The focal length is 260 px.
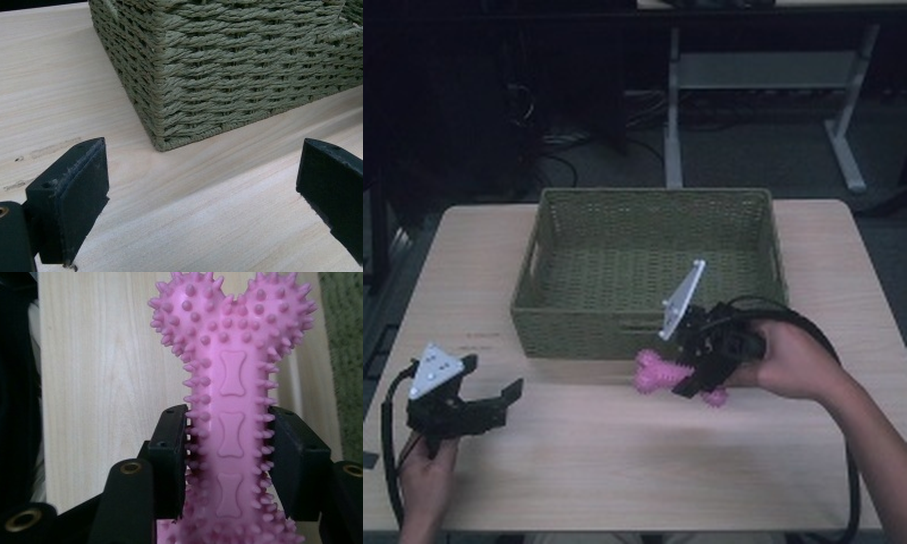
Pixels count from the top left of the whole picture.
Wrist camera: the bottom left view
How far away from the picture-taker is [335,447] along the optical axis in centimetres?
18.9

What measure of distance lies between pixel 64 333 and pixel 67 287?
4.3 centimetres

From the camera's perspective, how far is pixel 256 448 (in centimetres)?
7.6

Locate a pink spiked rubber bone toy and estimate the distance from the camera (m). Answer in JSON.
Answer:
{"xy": [233, 424], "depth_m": 0.076}

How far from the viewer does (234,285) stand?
213 mm

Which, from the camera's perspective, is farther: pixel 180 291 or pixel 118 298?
pixel 118 298

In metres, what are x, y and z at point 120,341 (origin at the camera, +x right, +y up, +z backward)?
(-0.051, 0.056, -0.223)

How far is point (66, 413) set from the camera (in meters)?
0.22

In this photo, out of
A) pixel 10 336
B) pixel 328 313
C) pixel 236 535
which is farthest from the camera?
pixel 10 336

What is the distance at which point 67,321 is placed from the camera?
0.759 ft

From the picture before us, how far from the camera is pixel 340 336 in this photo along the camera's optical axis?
0.18 meters

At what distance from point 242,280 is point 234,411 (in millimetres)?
178

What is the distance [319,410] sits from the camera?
0.639ft

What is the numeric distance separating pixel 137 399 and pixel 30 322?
212 mm

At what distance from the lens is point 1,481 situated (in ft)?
0.91

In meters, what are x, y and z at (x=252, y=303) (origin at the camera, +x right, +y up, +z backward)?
(0.022, 0.032, -0.077)

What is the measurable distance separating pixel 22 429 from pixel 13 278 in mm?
311
